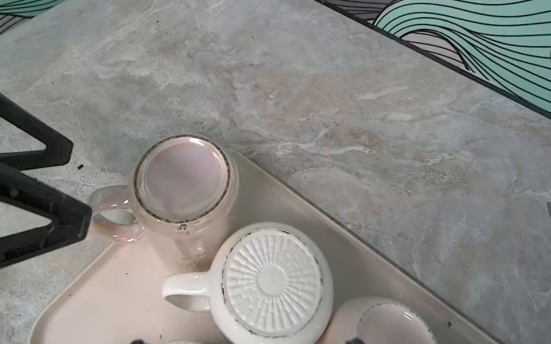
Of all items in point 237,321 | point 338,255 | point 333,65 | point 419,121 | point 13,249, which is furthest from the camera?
point 333,65

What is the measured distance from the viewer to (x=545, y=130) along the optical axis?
18.41 inches

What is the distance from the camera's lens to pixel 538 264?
37.2 centimetres

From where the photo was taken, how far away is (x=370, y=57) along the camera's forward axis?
513 mm

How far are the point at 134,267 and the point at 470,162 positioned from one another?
0.40 m

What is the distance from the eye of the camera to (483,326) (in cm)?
33.6

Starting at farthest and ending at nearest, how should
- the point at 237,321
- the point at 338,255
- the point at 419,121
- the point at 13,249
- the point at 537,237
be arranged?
1. the point at 419,121
2. the point at 537,237
3. the point at 338,255
4. the point at 237,321
5. the point at 13,249

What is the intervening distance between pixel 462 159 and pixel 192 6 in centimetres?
45.1

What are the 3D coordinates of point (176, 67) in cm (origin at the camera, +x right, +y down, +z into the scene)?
(-14.4, -14.3, 47.1)

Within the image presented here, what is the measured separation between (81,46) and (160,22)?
12.6 cm

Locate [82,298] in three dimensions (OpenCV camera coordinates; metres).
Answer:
(-0.184, 0.112, 0.302)

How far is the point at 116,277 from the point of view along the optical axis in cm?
31.6

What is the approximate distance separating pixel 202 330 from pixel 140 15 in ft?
1.51

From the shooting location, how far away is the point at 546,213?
0.40m

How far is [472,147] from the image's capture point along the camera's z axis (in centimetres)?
44.3

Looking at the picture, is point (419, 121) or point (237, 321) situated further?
point (419, 121)

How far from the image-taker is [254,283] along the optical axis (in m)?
0.24

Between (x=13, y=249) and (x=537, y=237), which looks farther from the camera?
(x=537, y=237)

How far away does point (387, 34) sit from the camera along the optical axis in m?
0.57

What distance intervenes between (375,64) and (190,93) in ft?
0.89

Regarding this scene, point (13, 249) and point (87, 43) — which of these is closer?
point (13, 249)

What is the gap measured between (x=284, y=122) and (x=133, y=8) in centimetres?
32.9

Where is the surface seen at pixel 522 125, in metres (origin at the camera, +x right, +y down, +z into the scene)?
(0.317, -0.058, 0.470)
